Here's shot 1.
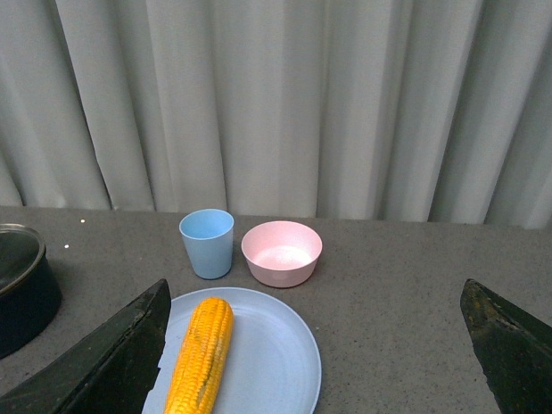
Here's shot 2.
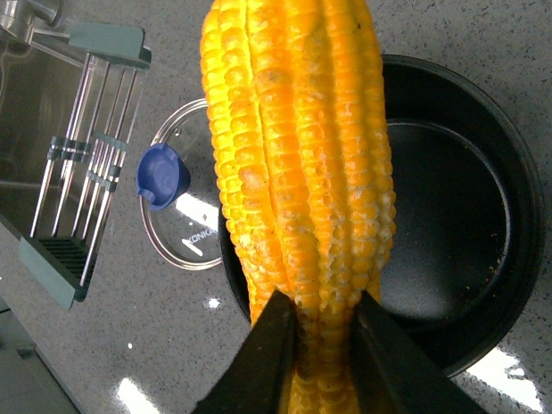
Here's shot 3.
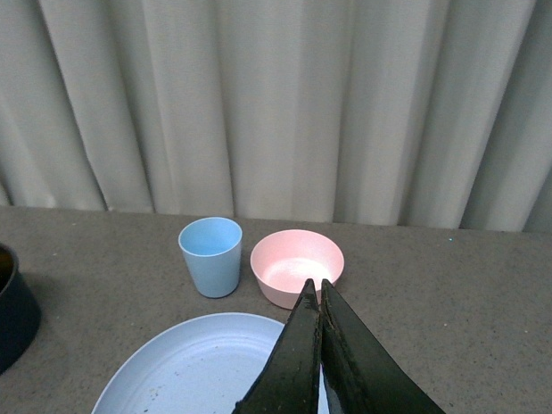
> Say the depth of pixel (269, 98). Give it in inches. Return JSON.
{"result_in": 19.7}
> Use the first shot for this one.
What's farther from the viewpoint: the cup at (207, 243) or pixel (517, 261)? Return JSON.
{"result": "pixel (517, 261)"}
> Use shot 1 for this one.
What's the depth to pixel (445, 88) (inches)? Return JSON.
{"result_in": 21.5}
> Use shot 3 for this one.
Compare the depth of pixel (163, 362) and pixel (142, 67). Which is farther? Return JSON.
{"result": "pixel (142, 67)"}
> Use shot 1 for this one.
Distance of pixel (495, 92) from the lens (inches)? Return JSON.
{"result_in": 21.6}
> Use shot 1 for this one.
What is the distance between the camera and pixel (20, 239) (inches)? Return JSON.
{"result_in": 19.2}
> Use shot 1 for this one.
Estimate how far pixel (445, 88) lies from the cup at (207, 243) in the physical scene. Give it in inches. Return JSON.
{"result_in": 16.9}
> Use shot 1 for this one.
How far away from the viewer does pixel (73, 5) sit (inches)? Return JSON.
{"result_in": 19.4}
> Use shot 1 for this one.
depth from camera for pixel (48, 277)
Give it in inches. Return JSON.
{"result_in": 18.7}
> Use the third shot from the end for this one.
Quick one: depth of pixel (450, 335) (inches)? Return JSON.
{"result_in": 17.3}
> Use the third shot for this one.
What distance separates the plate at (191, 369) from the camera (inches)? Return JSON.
{"result_in": 14.5}
